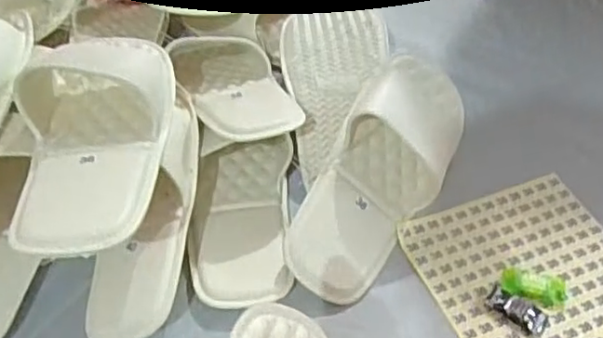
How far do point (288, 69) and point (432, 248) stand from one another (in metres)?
0.21

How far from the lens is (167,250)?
1.544 feet

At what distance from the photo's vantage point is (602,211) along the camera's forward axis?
0.56 metres

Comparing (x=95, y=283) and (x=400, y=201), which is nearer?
(x=95, y=283)

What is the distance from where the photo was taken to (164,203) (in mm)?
499

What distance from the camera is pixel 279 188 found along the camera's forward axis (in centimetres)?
55.0

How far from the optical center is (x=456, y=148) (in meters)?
0.57

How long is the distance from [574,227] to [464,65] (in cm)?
22.3

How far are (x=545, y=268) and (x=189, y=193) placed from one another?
0.29m

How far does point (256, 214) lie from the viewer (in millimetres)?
533

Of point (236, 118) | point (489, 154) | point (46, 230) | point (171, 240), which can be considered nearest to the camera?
point (46, 230)

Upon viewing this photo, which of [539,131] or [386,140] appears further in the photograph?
[539,131]

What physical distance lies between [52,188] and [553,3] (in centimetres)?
62.3

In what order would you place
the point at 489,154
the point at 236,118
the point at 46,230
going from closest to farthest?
the point at 46,230
the point at 236,118
the point at 489,154

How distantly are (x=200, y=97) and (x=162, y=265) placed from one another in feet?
0.56

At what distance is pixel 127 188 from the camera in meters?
0.43

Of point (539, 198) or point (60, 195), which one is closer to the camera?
point (60, 195)

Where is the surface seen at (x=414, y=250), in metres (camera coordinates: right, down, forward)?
(0.092, 0.066, 0.520)

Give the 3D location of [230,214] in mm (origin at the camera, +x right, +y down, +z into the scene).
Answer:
(-59, 38, 532)

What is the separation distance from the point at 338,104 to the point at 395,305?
187mm

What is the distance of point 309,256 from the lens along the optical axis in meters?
0.48

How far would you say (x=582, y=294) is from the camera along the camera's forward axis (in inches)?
19.61

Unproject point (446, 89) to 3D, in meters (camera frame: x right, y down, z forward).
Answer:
(0.133, -0.073, 0.587)
